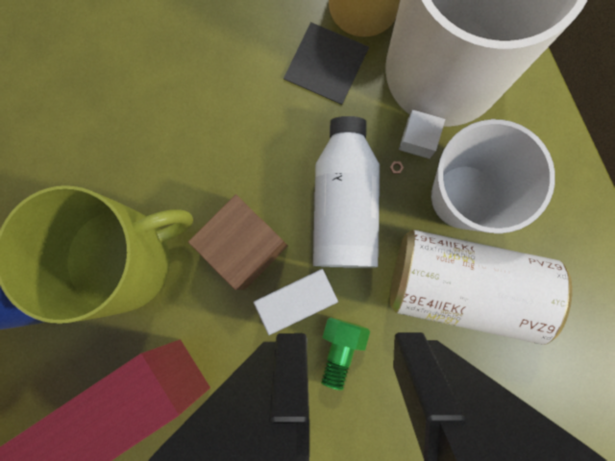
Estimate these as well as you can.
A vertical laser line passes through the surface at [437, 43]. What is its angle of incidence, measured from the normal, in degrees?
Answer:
90 degrees
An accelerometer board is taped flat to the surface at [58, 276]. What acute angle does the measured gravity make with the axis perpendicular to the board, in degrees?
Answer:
88 degrees
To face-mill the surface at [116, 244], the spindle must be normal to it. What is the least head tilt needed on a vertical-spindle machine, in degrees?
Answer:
0 degrees
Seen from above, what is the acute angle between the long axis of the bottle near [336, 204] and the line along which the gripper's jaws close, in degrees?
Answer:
88 degrees
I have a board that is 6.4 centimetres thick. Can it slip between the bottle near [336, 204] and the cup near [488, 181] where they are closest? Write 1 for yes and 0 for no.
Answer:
0
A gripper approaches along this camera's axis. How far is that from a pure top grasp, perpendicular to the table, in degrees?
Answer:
6 degrees
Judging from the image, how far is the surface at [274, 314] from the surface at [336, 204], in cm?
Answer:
9.6 centimetres
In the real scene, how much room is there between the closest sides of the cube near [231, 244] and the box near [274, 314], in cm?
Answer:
1.7 centimetres
